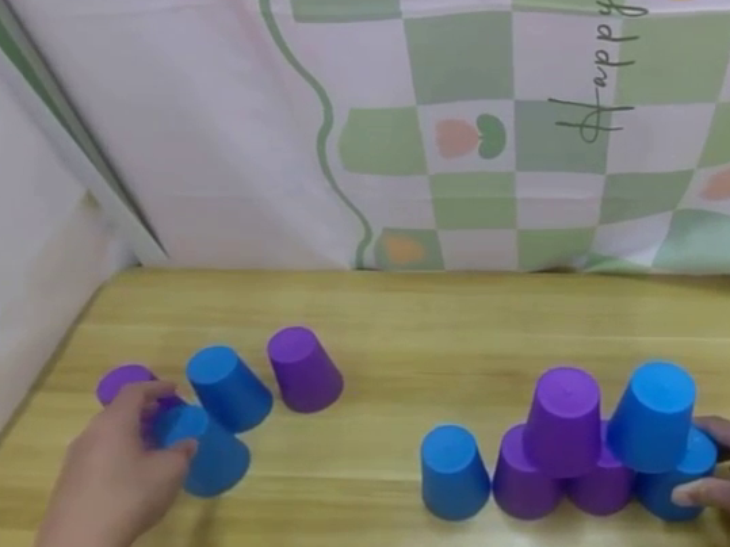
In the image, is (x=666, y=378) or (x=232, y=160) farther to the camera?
(x=232, y=160)

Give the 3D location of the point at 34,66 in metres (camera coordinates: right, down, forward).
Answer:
(-0.289, -0.208, 0.630)

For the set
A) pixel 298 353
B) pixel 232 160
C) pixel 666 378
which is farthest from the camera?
pixel 232 160

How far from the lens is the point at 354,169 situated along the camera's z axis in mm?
637

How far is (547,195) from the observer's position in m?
0.609

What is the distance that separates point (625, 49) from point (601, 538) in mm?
437

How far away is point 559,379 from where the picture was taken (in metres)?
0.435

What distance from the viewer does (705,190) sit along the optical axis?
59.7 centimetres

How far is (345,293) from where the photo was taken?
2.518ft

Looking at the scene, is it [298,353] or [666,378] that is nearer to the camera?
[666,378]

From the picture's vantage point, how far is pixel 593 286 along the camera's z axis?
0.697m

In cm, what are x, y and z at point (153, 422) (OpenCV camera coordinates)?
(-16.3, 13.0, 56.9)

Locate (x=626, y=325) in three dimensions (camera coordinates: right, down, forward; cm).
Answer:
(27.4, 6.2, 65.2)

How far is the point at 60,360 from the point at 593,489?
54.7cm

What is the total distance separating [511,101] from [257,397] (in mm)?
393

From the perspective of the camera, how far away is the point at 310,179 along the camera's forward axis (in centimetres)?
67.6

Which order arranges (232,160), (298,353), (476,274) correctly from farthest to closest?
(476,274), (232,160), (298,353)

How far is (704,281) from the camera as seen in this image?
2.181 feet

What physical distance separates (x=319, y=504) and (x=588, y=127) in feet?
1.418

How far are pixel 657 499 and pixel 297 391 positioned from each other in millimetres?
336

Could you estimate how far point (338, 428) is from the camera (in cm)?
64.5

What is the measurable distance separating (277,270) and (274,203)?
124 mm

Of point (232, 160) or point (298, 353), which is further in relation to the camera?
point (232, 160)
